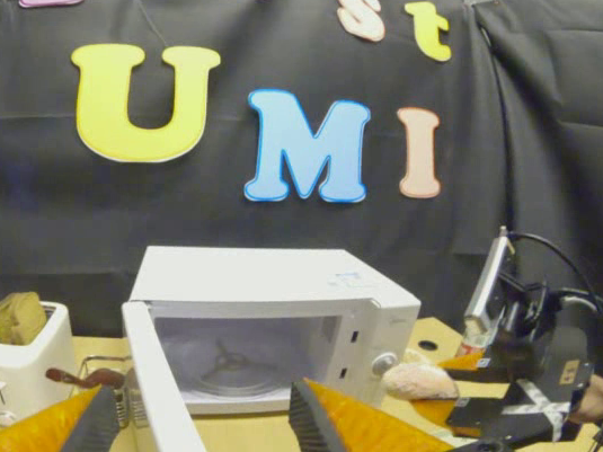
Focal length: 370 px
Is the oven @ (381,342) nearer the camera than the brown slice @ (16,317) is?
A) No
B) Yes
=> A) No
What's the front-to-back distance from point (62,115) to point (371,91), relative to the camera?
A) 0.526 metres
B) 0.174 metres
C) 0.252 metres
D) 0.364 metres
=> D) 0.364 metres
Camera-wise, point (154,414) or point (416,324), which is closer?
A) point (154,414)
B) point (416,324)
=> A) point (154,414)
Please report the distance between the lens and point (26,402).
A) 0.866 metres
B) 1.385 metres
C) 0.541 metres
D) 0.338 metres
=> D) 0.338 metres
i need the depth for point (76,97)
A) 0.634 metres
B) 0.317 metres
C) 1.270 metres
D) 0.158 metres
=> A) 0.634 metres
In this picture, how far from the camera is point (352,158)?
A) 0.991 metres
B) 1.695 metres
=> A) 0.991 metres
